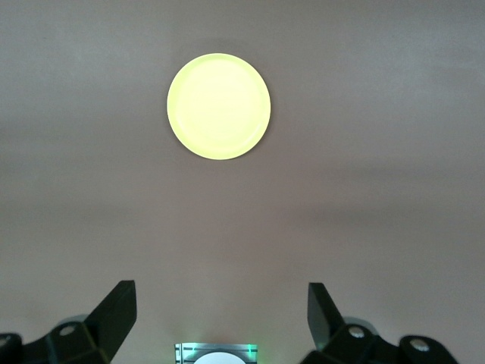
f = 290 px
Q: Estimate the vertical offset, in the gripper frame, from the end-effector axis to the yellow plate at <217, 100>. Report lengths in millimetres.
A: Up by 166 millimetres
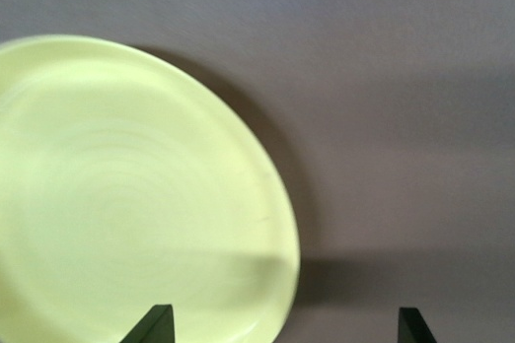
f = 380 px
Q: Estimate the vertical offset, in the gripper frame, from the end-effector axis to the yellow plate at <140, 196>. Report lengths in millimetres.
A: Up by 48 millimetres
